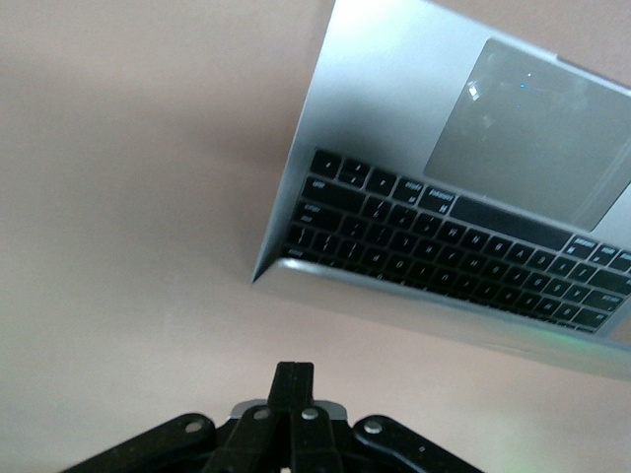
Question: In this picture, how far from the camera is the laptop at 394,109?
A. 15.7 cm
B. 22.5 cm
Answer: B.

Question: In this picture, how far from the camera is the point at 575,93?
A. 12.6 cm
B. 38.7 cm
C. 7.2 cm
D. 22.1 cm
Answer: D.

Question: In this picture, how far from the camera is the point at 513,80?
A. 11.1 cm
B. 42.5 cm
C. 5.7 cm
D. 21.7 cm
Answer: D.

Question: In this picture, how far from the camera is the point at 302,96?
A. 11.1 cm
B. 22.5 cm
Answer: B.

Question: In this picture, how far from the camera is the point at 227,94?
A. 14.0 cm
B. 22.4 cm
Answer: B.

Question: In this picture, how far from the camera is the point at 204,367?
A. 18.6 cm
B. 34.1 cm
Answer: B.

